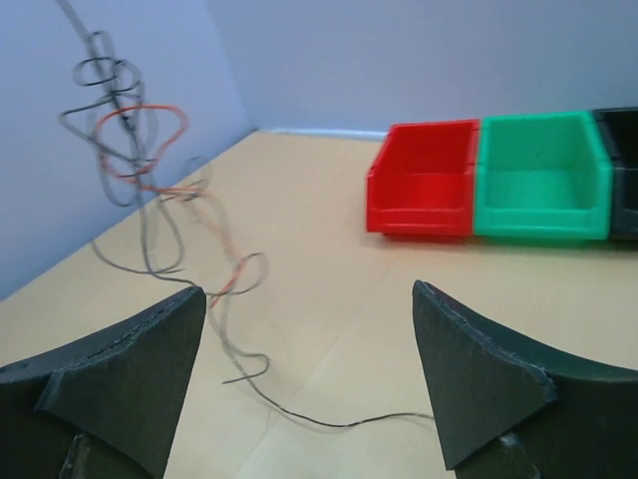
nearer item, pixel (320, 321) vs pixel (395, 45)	Pixel (320, 321).
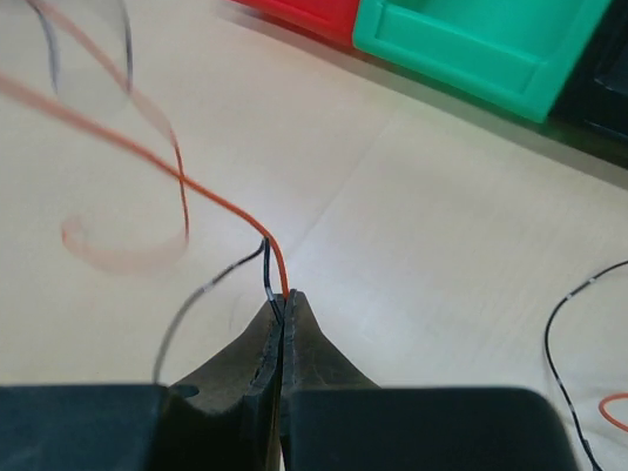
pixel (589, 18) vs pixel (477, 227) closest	Pixel (589, 18).
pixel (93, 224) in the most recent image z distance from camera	12.4 inches.
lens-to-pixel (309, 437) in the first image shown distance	12.4 inches.
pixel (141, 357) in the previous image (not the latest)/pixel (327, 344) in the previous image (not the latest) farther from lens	Pixel (327, 344) in the previous image (not the latest).
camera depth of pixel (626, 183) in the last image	9.8 inches.
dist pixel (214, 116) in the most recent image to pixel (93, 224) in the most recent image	4.4 inches.
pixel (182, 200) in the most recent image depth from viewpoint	12.1 inches.
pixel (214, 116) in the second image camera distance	12.8 inches.
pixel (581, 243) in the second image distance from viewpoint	9.5 inches.
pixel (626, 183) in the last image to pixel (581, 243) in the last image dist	1.7 inches.
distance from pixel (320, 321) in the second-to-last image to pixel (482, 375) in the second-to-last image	13.0 inches.
